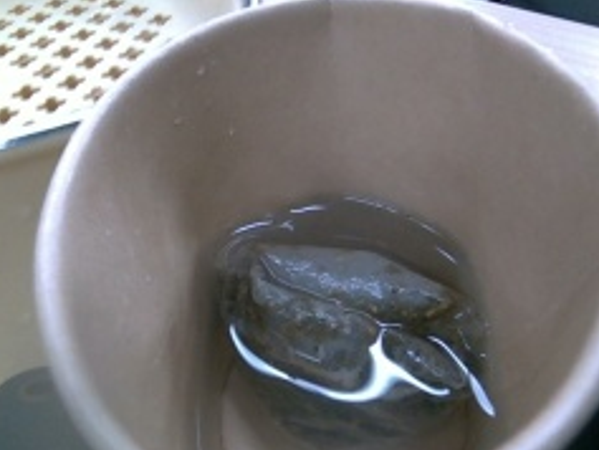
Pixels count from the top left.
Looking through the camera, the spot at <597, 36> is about 377 millimeters away.
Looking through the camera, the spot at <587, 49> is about 368 millimeters away.
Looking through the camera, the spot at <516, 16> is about 399 millimeters away.
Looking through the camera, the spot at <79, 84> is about 158 millimeters away.
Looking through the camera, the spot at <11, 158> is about 98 millimeters away.
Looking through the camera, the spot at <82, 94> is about 154 millimeters away.
